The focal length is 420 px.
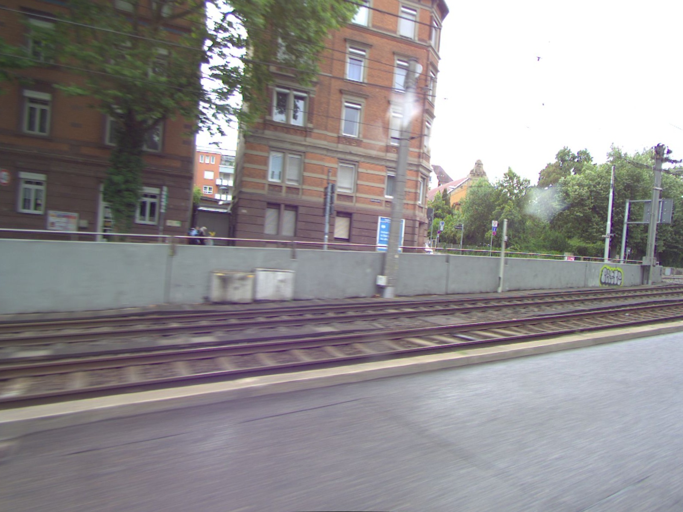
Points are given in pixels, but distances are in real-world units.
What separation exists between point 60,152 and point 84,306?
14.9 metres

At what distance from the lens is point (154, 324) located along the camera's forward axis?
359 inches

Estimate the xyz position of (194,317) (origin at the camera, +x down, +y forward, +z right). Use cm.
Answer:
(136, 974, -341)

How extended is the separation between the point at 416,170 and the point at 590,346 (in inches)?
856

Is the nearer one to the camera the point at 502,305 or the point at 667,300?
the point at 502,305

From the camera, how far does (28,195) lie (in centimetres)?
2125

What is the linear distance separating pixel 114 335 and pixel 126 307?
2.87 meters

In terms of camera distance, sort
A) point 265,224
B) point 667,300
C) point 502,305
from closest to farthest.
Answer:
point 502,305, point 667,300, point 265,224

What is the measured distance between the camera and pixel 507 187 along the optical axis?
4795cm

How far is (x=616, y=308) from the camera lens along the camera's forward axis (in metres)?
13.5

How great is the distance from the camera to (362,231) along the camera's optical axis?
2672 cm

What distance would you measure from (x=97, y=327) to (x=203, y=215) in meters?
24.4

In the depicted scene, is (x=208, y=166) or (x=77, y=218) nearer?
(x=77, y=218)

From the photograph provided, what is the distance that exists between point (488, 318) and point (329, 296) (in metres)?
4.97

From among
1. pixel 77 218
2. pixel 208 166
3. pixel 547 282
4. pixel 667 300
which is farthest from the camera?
pixel 208 166

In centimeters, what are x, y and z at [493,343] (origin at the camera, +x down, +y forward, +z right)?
(159, 790, 287)

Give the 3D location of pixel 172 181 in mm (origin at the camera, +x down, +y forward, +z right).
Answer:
(-3919, 23036, -9226)

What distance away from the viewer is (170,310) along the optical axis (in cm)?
1020

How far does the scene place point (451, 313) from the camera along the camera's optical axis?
11021 mm

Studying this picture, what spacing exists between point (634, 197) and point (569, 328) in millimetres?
43926

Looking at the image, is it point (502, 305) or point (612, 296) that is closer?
point (502, 305)

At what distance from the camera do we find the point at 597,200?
45.3 metres

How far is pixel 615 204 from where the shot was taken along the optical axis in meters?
45.7
